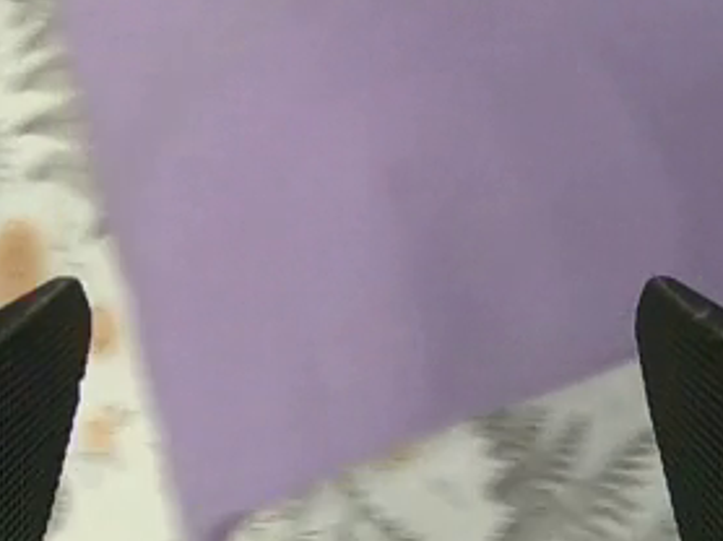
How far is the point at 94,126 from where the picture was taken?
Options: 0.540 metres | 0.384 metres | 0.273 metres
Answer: 0.384 metres
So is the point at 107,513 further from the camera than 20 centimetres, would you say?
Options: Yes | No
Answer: Yes
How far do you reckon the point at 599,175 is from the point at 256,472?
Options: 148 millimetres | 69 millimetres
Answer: 148 millimetres
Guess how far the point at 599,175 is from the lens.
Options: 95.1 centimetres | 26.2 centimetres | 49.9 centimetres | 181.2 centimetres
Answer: 26.2 centimetres
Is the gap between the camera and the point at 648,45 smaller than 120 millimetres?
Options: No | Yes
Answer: No
